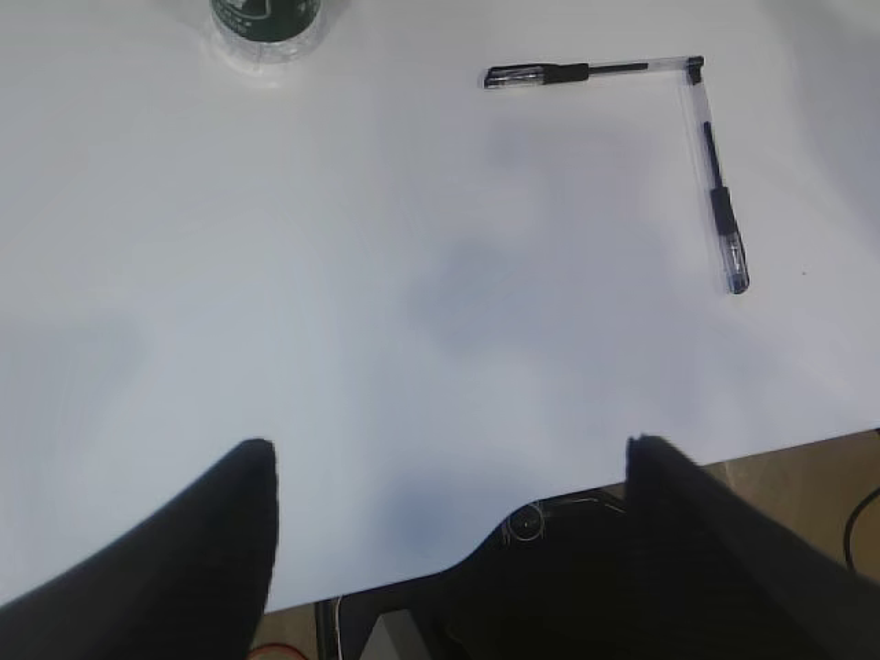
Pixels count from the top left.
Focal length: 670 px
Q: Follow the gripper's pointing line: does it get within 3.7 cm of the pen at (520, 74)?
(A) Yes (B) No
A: B
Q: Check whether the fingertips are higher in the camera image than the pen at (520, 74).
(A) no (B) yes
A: A
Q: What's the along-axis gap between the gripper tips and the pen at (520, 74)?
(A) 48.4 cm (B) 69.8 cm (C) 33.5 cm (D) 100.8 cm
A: C
